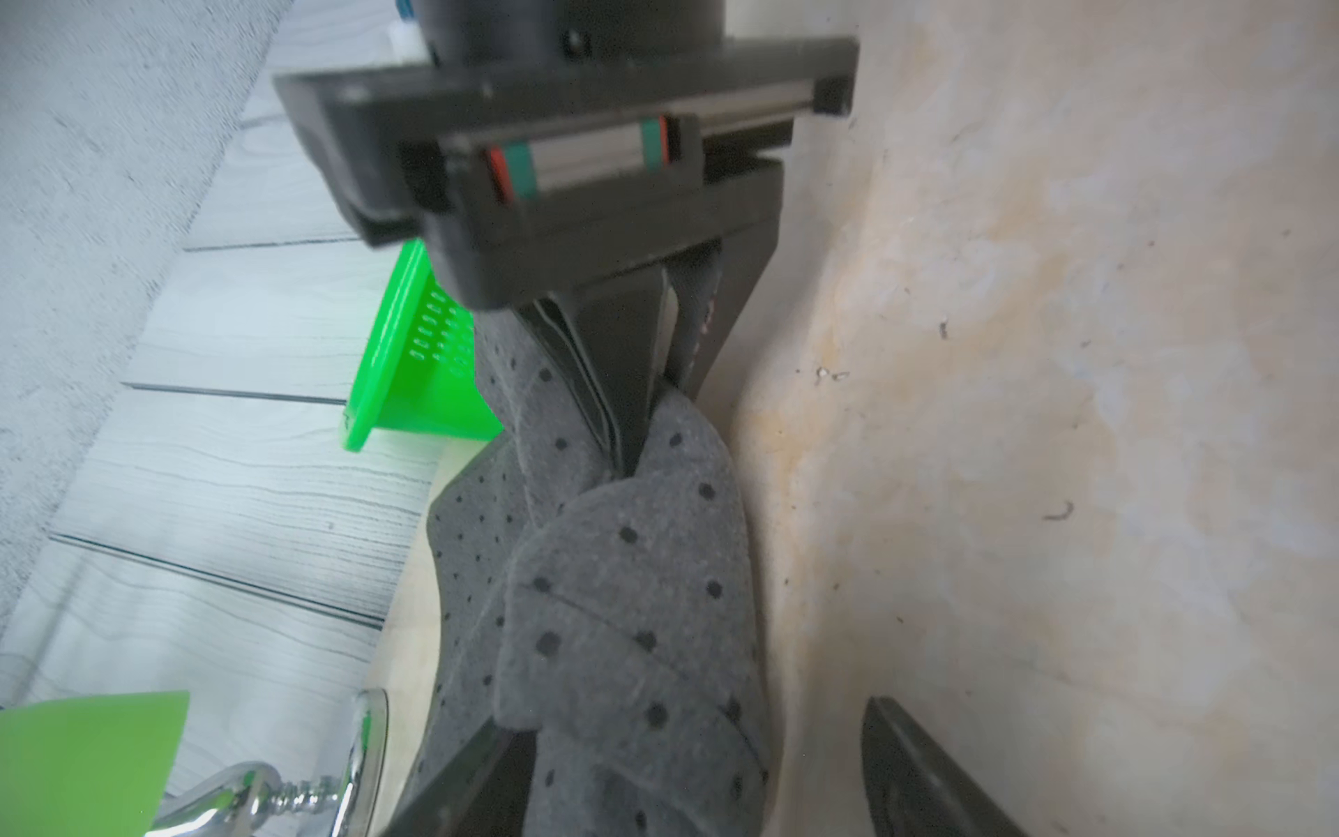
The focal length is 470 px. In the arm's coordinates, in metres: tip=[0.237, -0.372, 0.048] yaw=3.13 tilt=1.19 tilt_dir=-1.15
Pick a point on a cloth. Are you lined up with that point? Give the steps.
Cloth: pixel (593, 570)
Spot straight below the gripper: (680, 700)
Gap right in the image ~ -0.009 m
Gap up in the image ~ 0.024 m
Image right, in the arm's axes = (cos(yaw), sin(yaw)) = (cos(3.13), sin(3.13)) = (-1.000, 0.012)
Image up, in the arm's axes = (-sin(yaw), cos(yaw)) = (-0.012, -1.000)
Move = gap right * image right + gap up * image up = -0.009 * (-1.000, 0.012) + 0.024 * (-0.012, -1.000) = (0.009, -0.024) m
Goal = tip + move = (0.237, -0.372) + (0.009, -0.024) = (0.246, -0.396) m
Distance to move = sqrt(0.009**2 + (-0.024)**2) = 0.026 m
Lined up (within 0.02 m)? 0.026 >= 0.02, so no
